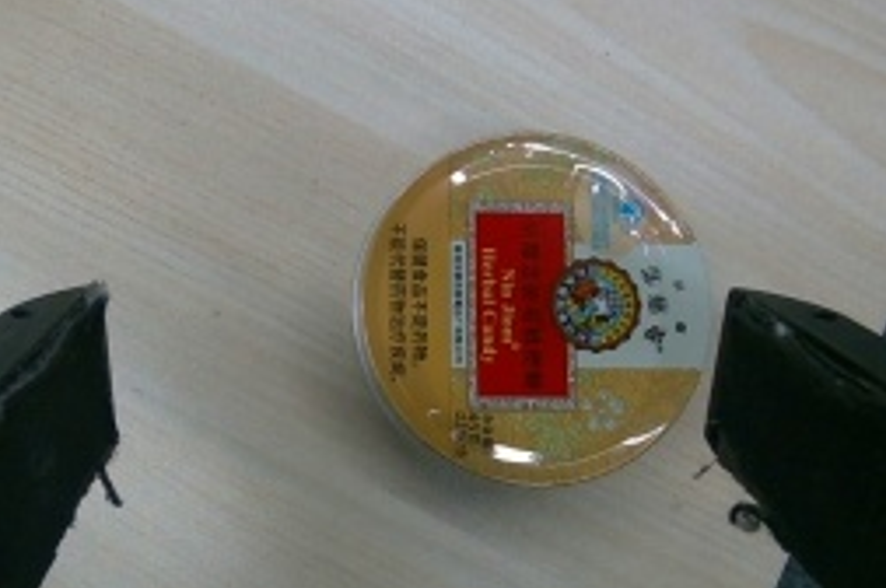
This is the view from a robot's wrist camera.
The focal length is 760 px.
How far should the jaws open to grab the round tin?
Answer:
2.6 inches.
Determine the physical width of the red label.
Answer:
0.6 inches.
Work out how long the red label is.
Answer:
1.4 inches.
